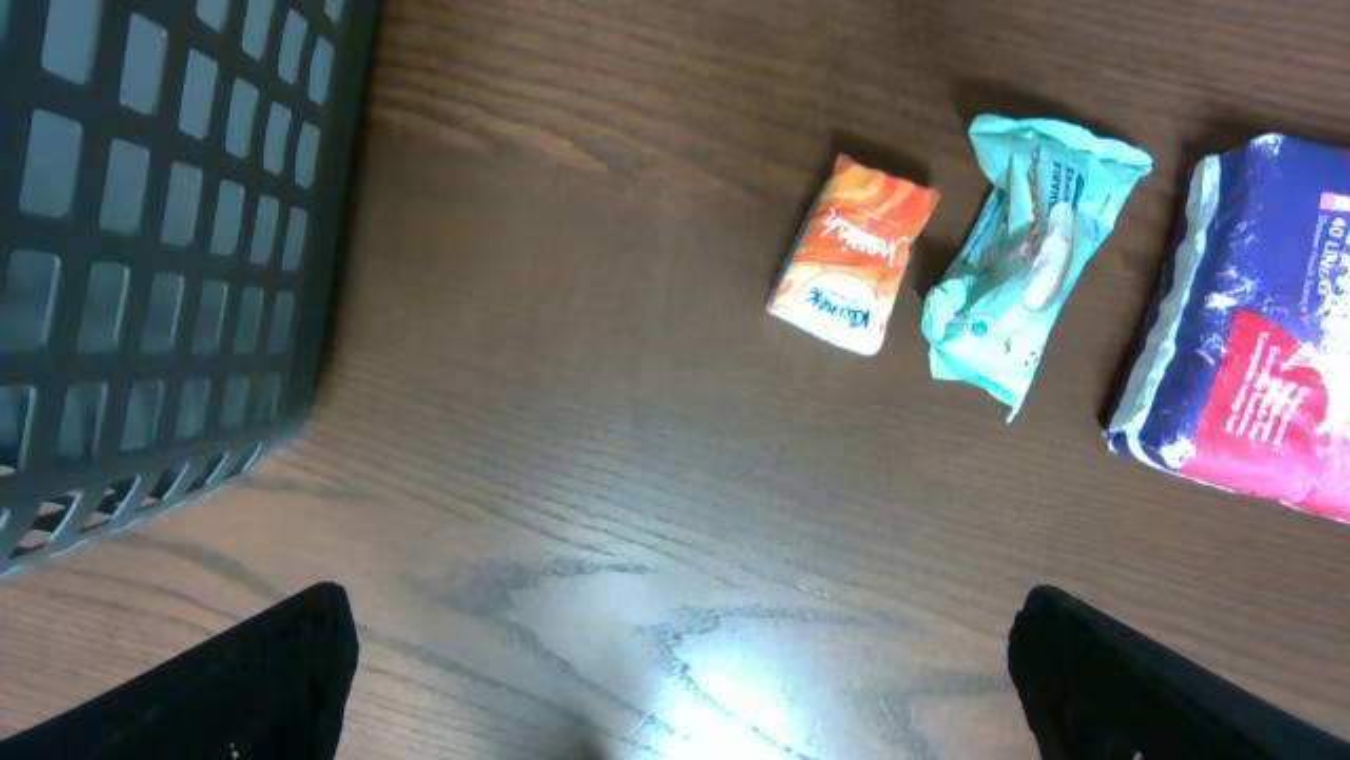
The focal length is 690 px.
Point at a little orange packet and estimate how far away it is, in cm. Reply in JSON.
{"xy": [836, 292], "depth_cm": 28.6}
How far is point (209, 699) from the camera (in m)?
0.07
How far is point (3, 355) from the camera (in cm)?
16.7
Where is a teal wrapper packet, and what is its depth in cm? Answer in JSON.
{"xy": [1062, 172], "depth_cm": 27.1}
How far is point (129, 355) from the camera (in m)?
0.21
